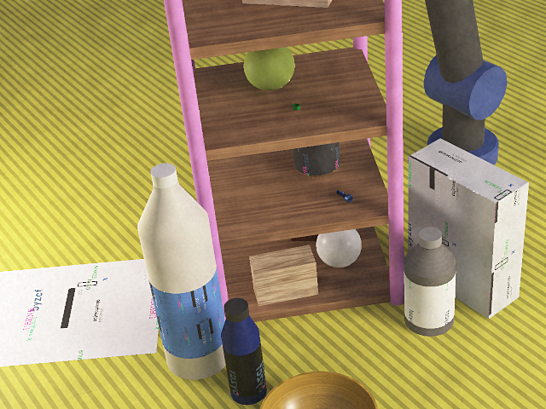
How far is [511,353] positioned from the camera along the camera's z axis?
1.261 m

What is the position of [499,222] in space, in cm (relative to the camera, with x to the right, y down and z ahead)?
(29.2, 2.4, 122.2)

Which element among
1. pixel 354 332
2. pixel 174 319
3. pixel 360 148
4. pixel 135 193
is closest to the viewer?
pixel 174 319

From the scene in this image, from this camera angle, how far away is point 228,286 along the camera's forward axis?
1396 mm

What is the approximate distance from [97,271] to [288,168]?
1.140 ft

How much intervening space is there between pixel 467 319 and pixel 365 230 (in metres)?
0.232

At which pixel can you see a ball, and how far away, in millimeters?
[339,247], 1365 millimeters

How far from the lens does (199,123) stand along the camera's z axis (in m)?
1.144

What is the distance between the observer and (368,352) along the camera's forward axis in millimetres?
1285

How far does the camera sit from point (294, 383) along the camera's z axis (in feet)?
3.921

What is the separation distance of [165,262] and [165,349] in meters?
0.172

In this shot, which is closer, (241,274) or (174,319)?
(174,319)

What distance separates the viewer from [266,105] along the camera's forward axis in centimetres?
125.1

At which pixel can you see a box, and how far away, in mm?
[471, 221], 1251 mm

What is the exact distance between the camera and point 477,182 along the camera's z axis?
1.235 metres

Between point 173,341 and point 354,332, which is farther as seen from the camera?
point 354,332

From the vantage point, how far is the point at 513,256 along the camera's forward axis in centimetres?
128.4

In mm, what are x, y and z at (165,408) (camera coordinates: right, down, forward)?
(-140, 266, 1236)

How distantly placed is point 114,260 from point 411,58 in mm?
795
